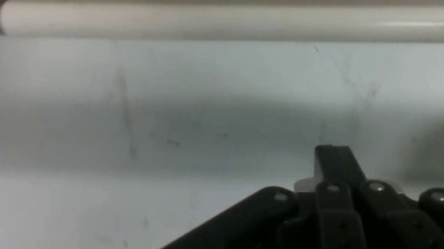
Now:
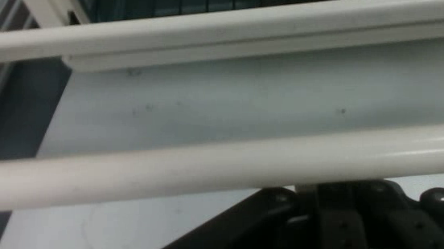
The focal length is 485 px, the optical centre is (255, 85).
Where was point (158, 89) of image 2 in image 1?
out of view
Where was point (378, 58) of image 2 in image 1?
out of view
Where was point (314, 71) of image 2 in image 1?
out of view
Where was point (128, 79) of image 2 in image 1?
out of view
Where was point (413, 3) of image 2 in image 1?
out of view
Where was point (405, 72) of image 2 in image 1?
out of view
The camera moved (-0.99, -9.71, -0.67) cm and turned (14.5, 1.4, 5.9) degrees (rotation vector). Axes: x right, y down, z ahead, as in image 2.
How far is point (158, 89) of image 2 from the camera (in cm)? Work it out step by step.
Match in image 1: out of view, so can't triangulate
Estimated depth ≈ 42.8 cm
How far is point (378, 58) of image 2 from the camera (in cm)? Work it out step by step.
Match in image 1: out of view, so can't triangulate
Estimated depth ≈ 42.5 cm
